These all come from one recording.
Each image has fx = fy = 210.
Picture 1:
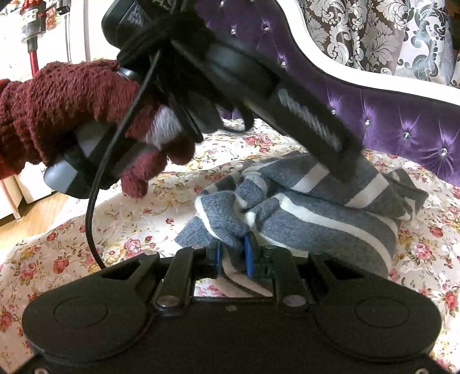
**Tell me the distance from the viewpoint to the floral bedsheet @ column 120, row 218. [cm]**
About 20.3cm

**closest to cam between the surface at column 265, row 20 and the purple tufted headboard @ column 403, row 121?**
The purple tufted headboard @ column 403, row 121

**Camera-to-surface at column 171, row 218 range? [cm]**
About 20.8cm

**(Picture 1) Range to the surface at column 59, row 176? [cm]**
About 10.0cm

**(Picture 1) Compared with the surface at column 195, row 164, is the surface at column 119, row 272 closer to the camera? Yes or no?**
Yes

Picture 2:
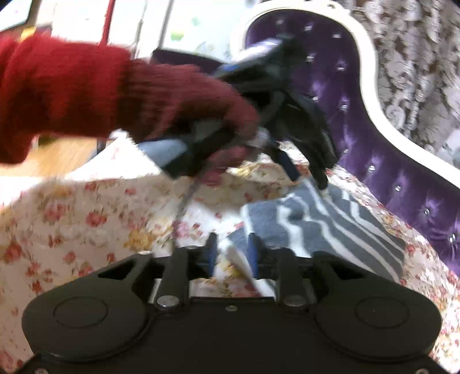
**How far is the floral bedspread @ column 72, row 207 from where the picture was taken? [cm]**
About 17.8cm

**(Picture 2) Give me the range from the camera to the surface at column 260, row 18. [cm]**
About 53.5cm

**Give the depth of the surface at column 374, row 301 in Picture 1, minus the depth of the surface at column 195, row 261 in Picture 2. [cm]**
-4.4cm

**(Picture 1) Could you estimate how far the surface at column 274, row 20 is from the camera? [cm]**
About 44.3cm

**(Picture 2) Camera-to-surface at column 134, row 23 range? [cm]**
About 65.9cm

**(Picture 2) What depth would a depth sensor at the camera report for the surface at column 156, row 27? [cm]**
About 59.1cm

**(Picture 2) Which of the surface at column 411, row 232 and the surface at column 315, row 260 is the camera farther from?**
The surface at column 411, row 232

